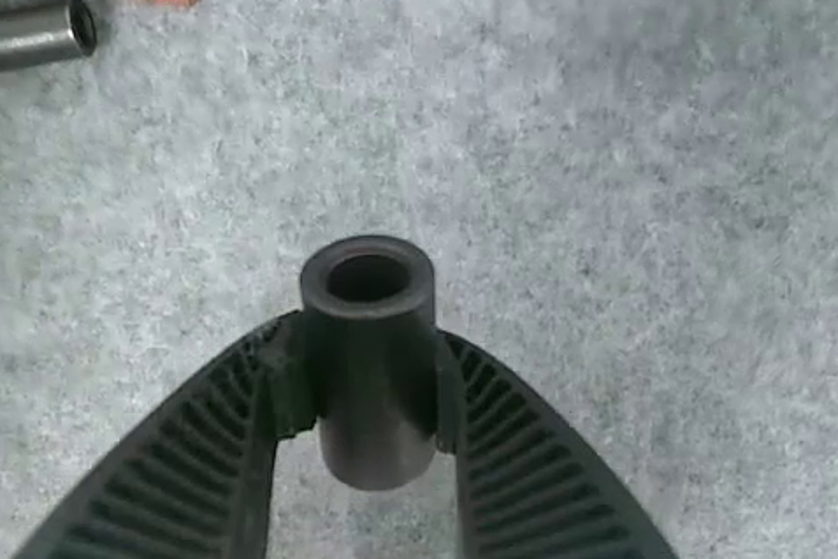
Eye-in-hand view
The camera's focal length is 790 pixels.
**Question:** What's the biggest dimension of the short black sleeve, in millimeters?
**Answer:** 43mm.

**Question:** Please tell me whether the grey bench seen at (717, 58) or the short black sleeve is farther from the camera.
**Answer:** The grey bench.

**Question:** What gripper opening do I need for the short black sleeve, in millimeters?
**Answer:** 18mm.

